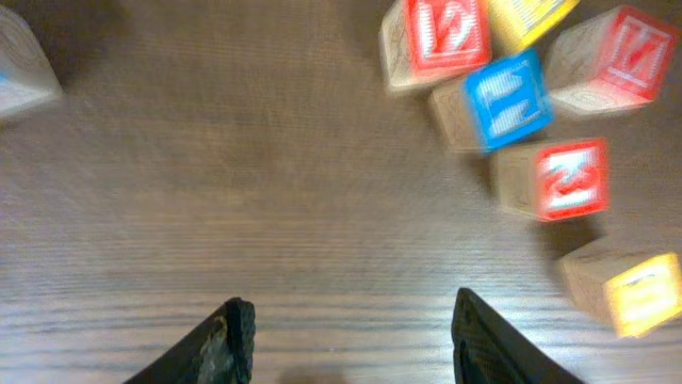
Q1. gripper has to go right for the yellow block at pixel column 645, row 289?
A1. Yes

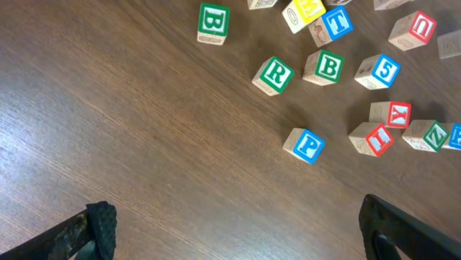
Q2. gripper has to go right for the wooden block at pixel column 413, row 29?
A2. Yes

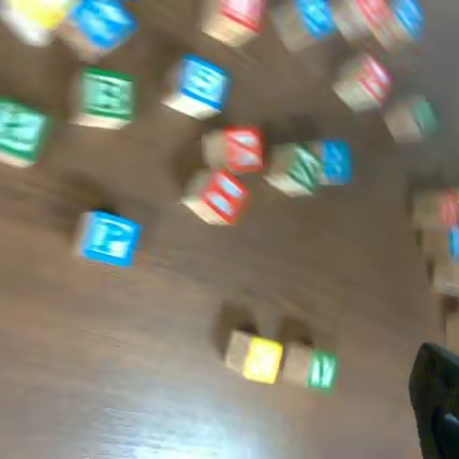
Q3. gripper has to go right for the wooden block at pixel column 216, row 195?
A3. Yes

